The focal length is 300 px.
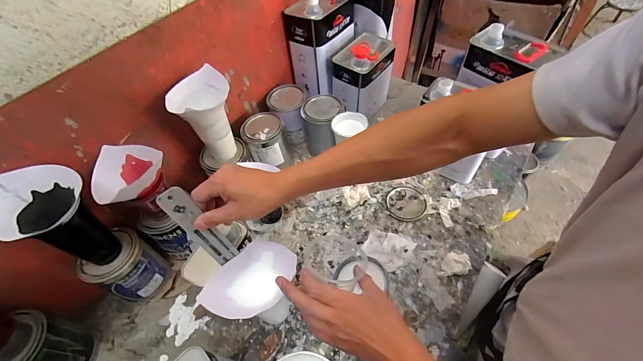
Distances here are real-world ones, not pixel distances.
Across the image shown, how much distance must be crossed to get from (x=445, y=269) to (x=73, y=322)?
734mm

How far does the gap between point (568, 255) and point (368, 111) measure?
64.4 centimetres

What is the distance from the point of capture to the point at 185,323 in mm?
596

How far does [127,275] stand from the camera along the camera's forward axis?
55.0 centimetres

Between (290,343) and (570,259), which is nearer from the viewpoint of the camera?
(570,259)

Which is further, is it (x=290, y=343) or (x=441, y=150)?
(x=290, y=343)

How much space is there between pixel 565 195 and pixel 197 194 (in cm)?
193.9

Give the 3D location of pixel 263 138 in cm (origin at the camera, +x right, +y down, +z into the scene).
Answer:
(-13.4, -9.8, 70.3)

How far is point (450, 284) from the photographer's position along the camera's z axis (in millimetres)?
592

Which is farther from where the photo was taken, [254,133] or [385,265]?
[254,133]

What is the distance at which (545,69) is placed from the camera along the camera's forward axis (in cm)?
27.8

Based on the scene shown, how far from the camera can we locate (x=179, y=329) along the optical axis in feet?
1.934

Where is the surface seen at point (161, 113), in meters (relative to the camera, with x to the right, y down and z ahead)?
(-0.305, -0.128, 0.578)

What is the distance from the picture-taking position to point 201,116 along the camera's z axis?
53.5cm

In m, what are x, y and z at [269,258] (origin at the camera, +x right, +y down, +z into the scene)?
(-0.083, 0.124, 0.482)

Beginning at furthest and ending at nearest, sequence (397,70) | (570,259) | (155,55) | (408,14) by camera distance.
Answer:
1. (397,70)
2. (408,14)
3. (155,55)
4. (570,259)

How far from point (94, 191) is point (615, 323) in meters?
0.688

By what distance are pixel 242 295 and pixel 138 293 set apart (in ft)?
0.924

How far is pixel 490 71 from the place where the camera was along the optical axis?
0.644 metres

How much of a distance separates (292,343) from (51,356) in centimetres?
39.6

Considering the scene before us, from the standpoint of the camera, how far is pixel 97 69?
1.550ft

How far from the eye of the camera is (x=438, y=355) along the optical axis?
1.728 ft

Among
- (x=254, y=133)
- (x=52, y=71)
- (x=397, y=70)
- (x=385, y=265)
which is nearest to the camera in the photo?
(x=52, y=71)
